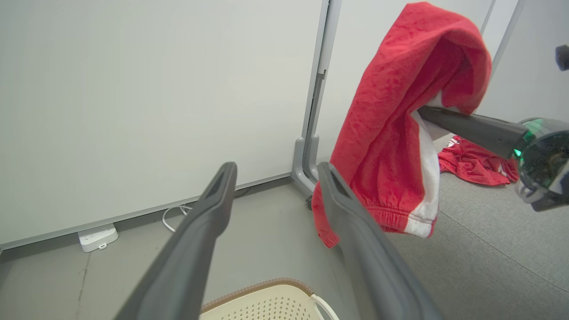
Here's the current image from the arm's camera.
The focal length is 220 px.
In terms of distance from the camera, does the surface at column 111, row 182 exceed the surface at column 322, row 304? True or false?
Answer:
True.
In terms of distance from the camera, does the surface at column 276, row 60 exceed the surface at column 90, row 155? True or false?
Answer:
True.
In terms of distance from the camera, does the surface at column 266, row 146 exceed the surface at column 517, row 27? True or false?
Answer:
False.
How far is the surface at column 90, row 155 located from the surface at column 111, row 182? Give it in centimeters.
Answer:
Approximately 9.5 cm.
How far would I have to move to get from the surface at column 266, row 146 to the surface at column 276, row 60 in a straight line? Give it in centimeters.
Answer:
Approximately 30.6 cm.
Please report the distance between the lens and the surface at column 91, row 74. Give it in centimeters.
Answer:
Approximately 47.0 cm.
Work out how far the surface at column 91, row 74 is from the surface at column 322, row 304. Give it in centimeters.
Answer:
Approximately 68.8 cm.
